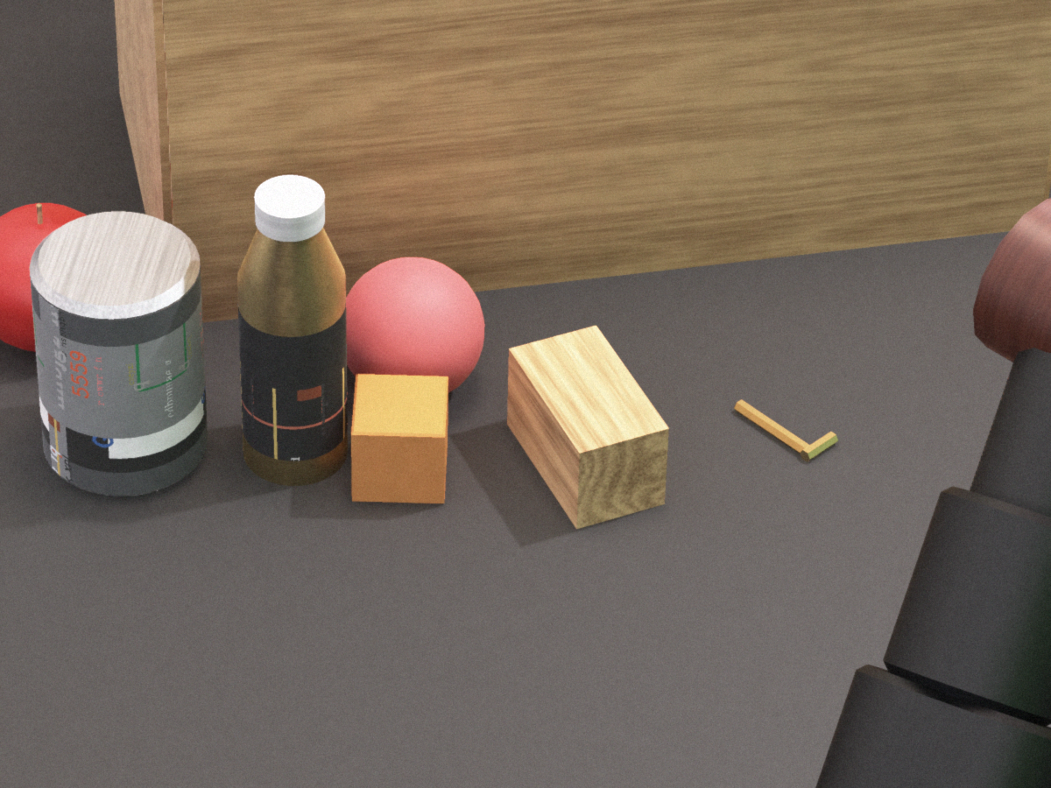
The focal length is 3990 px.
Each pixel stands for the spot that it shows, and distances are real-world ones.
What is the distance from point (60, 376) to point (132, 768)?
7.43 inches

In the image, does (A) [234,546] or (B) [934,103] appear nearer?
(A) [234,546]

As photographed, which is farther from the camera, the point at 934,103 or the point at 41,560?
the point at 934,103

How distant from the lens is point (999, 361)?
1866 mm

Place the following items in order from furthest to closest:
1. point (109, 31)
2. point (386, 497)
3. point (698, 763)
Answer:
point (109, 31)
point (386, 497)
point (698, 763)

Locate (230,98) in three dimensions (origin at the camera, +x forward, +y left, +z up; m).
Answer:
(1.796, 0.133, 0.133)

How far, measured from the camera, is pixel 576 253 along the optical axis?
74.61 inches

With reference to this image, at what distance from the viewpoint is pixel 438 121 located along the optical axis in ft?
5.996

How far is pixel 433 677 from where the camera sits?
169.9cm

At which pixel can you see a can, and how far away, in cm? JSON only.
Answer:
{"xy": [120, 353], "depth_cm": 172.3}

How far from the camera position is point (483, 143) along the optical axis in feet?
6.040

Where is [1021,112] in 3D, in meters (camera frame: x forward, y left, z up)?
(1.895, -0.235, 0.134)

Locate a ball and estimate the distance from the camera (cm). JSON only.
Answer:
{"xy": [413, 322], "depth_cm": 178.9}

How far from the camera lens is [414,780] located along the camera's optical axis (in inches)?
65.08

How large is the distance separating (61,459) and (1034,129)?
49.2 cm

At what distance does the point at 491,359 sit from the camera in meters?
1.860

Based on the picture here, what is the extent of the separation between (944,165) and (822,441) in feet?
0.570

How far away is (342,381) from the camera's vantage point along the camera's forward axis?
176.9cm

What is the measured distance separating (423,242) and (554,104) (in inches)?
3.74
